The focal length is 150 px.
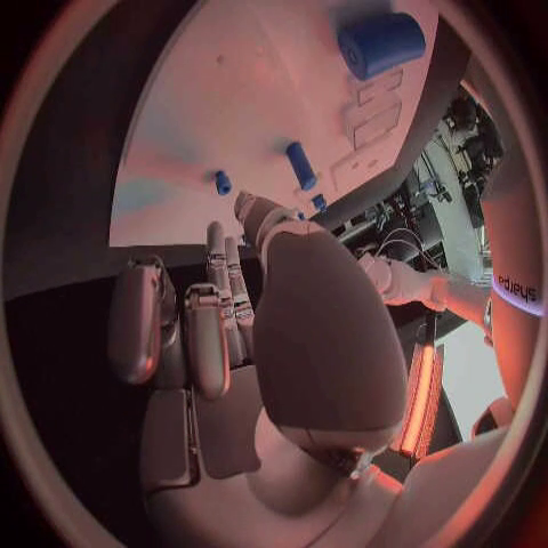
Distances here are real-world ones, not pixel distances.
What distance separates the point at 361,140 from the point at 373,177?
0.739ft

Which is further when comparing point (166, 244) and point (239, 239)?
point (239, 239)

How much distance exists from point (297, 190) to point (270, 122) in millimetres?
134

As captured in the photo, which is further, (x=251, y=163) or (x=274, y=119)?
(x=251, y=163)

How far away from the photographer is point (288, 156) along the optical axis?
130mm

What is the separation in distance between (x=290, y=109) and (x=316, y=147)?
6.9cm

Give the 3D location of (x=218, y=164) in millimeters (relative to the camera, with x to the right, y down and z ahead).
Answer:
(-45, -75, 117)

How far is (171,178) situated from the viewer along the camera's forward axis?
10.4cm

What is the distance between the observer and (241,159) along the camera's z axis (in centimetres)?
12.4

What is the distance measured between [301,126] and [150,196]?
0.487 ft

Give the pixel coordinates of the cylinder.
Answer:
(380, 43)

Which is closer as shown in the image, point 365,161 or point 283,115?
point 283,115

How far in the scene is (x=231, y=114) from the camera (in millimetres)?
81

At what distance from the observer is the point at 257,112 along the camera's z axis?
0.09 metres

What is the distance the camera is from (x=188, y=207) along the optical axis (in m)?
0.15

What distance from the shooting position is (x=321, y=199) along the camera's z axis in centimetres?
25.9

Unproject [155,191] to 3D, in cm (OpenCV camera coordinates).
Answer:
(-10.1, -5.7, 10.6)

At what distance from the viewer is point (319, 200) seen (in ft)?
0.85
